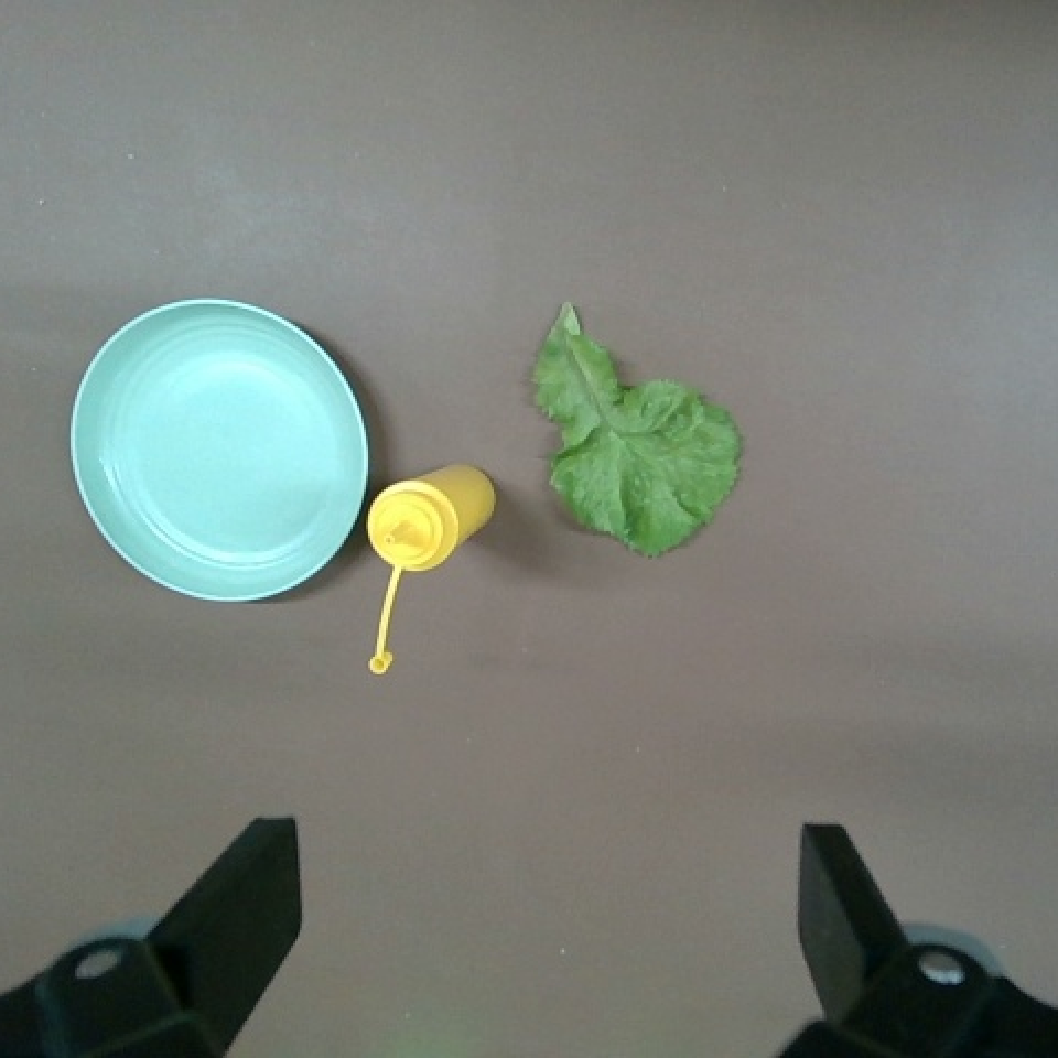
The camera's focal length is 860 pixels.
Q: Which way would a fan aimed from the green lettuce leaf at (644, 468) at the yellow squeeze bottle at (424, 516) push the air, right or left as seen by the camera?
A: left
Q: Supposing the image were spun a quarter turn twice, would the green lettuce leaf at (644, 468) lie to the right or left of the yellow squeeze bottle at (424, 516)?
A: left
